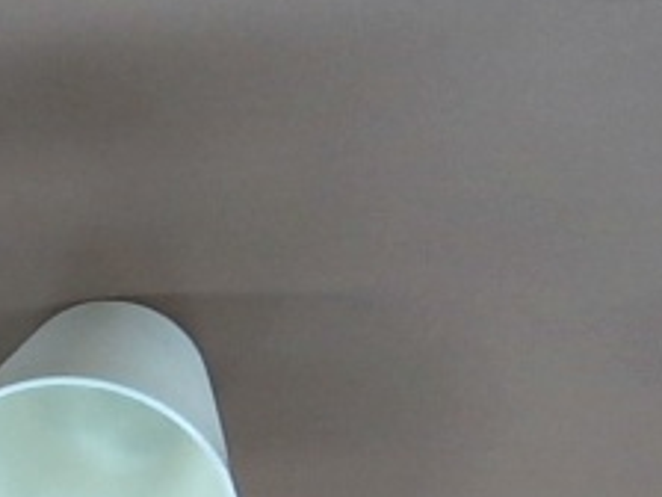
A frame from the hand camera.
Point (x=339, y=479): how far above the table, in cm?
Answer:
About 0.0 centimeters
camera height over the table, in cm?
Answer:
About 31.1 centimeters
